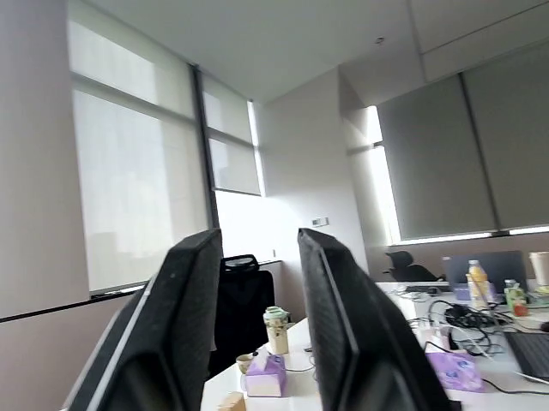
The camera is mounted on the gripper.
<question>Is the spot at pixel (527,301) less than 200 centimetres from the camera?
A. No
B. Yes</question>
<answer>B</answer>
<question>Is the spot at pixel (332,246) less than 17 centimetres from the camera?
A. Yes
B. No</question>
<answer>A</answer>
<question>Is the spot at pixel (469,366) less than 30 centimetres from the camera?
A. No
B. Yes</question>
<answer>A</answer>
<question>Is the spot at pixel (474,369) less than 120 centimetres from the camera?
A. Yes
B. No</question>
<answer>A</answer>
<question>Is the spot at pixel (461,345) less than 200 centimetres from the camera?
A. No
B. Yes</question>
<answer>B</answer>
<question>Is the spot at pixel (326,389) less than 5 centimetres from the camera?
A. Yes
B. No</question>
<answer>B</answer>
